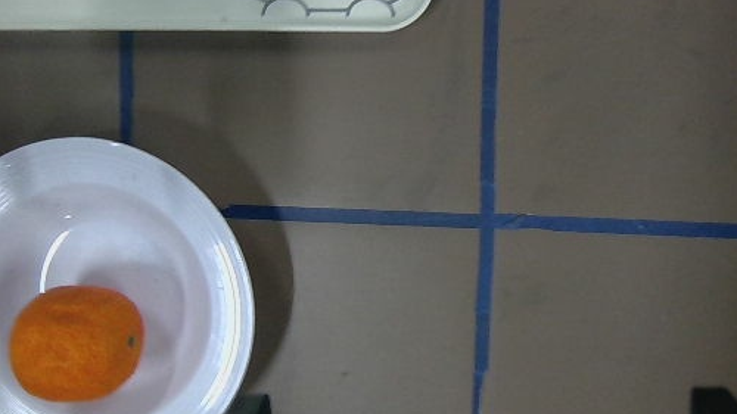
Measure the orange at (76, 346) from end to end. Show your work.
Actual span: about 6.9 cm
Endpoints: (76, 286), (76, 400)
Apparent span = 400 - 286 = 114 px
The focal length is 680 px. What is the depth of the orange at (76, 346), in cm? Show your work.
Depth = focal length * actual span / apparent span = 680 * 6.9 / 114 = 41.2 cm
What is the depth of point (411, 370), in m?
0.47
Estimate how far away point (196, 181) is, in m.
0.46
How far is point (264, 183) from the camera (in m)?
0.46
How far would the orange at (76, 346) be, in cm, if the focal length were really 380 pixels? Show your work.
Depth = focal length * actual span / apparent span = 380 * 6.9 / 114 = 23.0 cm
